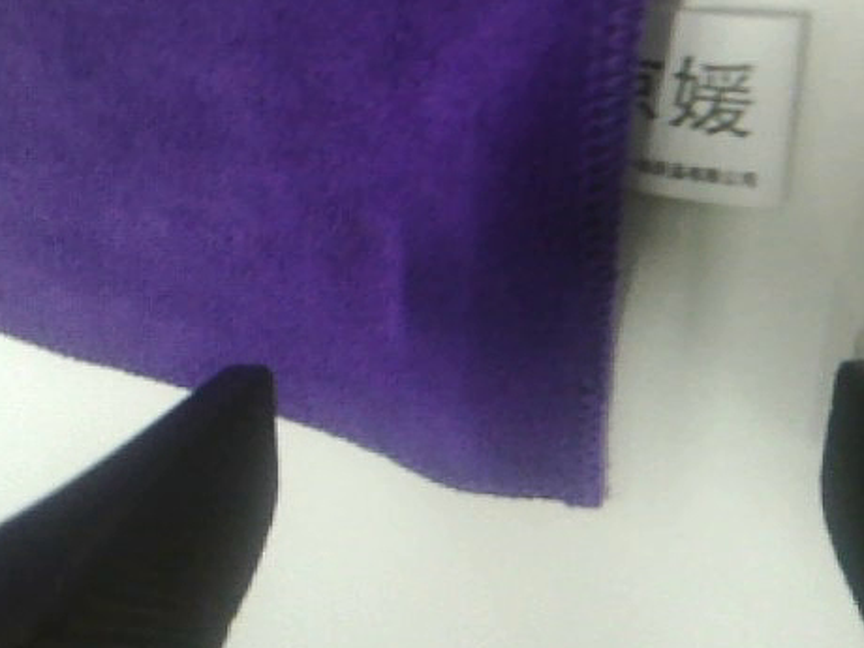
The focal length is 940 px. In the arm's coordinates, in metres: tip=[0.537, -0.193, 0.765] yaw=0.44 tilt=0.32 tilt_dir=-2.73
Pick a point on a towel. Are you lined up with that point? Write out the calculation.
Towel: at (295, 29)
Spot straight below the gripper: (573, 388)
Gap right in the image ≈ -0.040 m
Gap up in the image ≈ 0.046 m
Image right, in the arm's axes = (cos(yaw), sin(yaw)) = (cos(0.44), sin(0.44)) = (0.905, 0.426)
Image up, in the arm's axes = (-sin(yaw), cos(yaw)) = (-0.426, 0.905)
Move = gap right × image right + gap up × image up = -0.040 × (0.905, 0.426) + 0.046 × (-0.426, 0.905) = (-0.056, 0.025) m
Target = tip + move = (0.537, -0.193) + (-0.056, 0.025) = (0.481, -0.168) m
Distance to move = √((-0.056)² + 0.025²) = 0.061 m
Lined up (within 0.02 m)? 0.061 ≥ 0.02, so no
